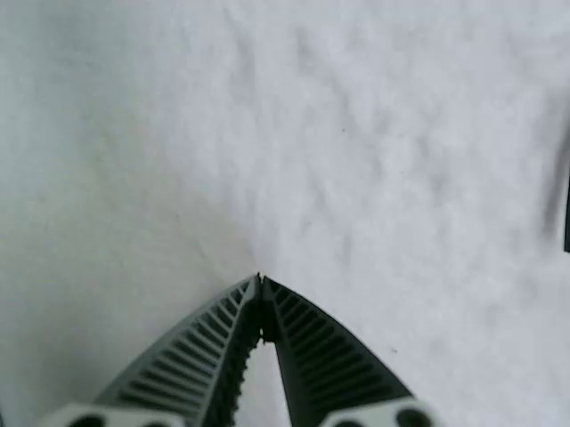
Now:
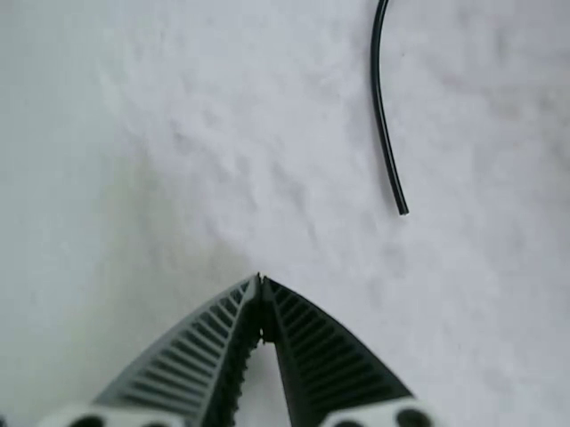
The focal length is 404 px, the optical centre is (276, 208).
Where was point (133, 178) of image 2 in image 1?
[225, 89]
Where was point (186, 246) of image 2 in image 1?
[274, 197]
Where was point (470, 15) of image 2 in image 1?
out of view
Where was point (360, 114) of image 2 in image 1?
[552, 113]
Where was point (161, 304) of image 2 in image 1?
[221, 253]
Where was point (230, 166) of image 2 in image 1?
[364, 119]
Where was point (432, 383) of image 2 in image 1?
[503, 410]
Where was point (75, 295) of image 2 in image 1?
[103, 210]
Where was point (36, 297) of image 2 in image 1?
[46, 196]
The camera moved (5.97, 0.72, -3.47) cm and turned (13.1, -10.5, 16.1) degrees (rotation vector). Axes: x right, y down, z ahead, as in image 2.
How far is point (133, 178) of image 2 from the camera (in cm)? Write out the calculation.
Same point in image 1: (225, 89)
Lens distortion: small
Without the rotation = (225, 89) rotated by (-13.1, 10.5, -16.1) degrees = (282, 192)
Disparity in x = 282 - 133 = 149 px
Pixels from centre = 282 - 276 = 6 px
Depth = (focal length * move right - pixels from centre * move ahead) / disparity = (404 * 5.97 - 6 * (-3.47)) / 149 = (2411.88 - (-20.82)) / 149 = 2432.7 / 149 = 16.3 cm
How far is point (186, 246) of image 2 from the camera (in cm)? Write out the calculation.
Same point in image 1: (274, 197)
Lens distortion: small
Without the rotation = (274, 197) rotated by (-13.1, 10.5, -16.1) degrees = (359, 280)
Disparity in x = 359 - 186 = 173 px
Pixels from centre = 359 - 276 = 83 px
Depth = (focal length * move right - pixels from centre * move ahead) / disparity = (404 * 5.97 - 83 * (-3.47)) / 173 = (2411.88 - (-288.01)) / 173 = 2699.89 / 173 = 15.6 cm
